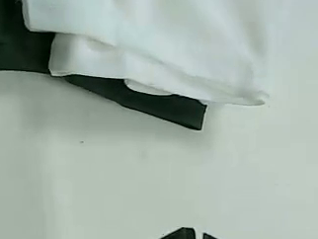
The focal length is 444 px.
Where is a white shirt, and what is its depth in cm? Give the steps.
Location: (153, 2)
Edge pixels: (25, 24), (265, 24)
Size in the image = 265 - 25 = 240 px
True size: about 12.6 cm
Depth = focal length * true size / size in the image = 444 * 12.6 / 240 = 23.3 cm
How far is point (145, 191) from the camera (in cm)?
26.7
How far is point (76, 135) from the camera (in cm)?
25.1
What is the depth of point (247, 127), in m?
0.296
